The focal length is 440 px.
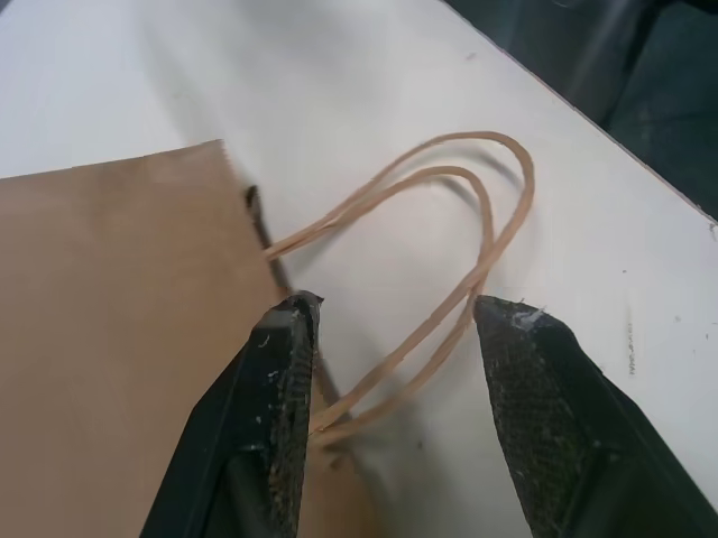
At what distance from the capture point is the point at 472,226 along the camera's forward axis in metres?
0.150

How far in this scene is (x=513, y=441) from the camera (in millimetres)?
81

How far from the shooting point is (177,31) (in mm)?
279

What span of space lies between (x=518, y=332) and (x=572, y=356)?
0.43 inches

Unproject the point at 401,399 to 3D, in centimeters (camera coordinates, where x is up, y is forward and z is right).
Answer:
(-4.1, 14.0, 1.4)

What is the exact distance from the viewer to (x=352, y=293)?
164mm

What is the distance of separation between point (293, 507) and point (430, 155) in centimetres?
13.1

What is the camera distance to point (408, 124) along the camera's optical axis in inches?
6.90

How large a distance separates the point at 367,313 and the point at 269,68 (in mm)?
148

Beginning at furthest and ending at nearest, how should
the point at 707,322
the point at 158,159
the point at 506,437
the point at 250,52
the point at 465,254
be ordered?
1. the point at 250,52
2. the point at 158,159
3. the point at 465,254
4. the point at 707,322
5. the point at 506,437

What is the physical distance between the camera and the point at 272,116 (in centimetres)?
21.6

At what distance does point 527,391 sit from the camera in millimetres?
75

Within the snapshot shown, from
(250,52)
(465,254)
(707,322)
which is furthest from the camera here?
(250,52)

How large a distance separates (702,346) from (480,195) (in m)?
0.077

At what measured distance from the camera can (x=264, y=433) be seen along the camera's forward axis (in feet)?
0.204

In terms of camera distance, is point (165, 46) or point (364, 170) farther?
point (165, 46)

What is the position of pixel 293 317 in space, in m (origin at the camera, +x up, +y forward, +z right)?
(-0.009, 0.084, -0.012)

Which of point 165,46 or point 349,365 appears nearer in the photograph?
point 349,365

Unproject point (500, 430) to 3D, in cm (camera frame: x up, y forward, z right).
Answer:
(-3.3, 9.0, 2.9)

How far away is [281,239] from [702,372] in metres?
0.149

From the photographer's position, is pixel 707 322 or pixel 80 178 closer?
pixel 707 322

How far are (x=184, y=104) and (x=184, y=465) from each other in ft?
0.796

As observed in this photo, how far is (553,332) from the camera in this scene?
7.6cm
